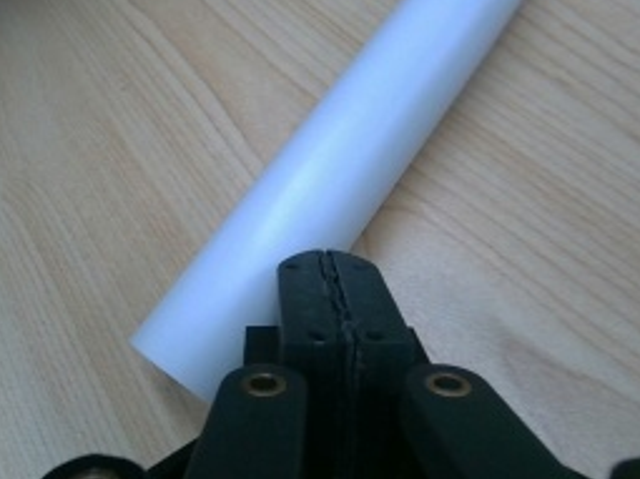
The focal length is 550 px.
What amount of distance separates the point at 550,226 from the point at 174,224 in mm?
89

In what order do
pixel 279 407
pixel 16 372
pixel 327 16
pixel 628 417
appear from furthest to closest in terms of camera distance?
pixel 327 16
pixel 16 372
pixel 628 417
pixel 279 407

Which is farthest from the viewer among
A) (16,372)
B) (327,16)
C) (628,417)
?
(327,16)

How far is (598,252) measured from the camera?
0.391 ft

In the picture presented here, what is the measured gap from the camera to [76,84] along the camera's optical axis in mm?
170

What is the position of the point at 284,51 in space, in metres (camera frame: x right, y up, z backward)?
(-0.011, 0.055, -0.161)

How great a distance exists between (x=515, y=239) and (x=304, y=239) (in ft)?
0.171

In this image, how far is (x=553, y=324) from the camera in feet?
0.371

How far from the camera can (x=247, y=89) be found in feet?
0.514

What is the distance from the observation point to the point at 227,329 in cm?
9.3

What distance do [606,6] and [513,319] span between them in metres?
0.091

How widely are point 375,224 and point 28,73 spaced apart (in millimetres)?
130

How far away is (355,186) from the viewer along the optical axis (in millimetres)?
122

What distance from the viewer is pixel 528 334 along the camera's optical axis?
113mm

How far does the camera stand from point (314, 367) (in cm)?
7.5

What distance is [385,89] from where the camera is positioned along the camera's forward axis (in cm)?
12.6

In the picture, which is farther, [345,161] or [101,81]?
[101,81]

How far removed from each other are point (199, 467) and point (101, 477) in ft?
0.036

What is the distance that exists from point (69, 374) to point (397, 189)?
9.0cm

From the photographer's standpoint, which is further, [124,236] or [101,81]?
[101,81]

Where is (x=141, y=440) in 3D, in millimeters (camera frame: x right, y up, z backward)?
(-39, -44, -115)

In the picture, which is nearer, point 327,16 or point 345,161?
point 345,161

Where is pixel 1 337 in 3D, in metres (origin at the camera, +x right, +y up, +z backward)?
(-0.081, -0.025, -0.132)
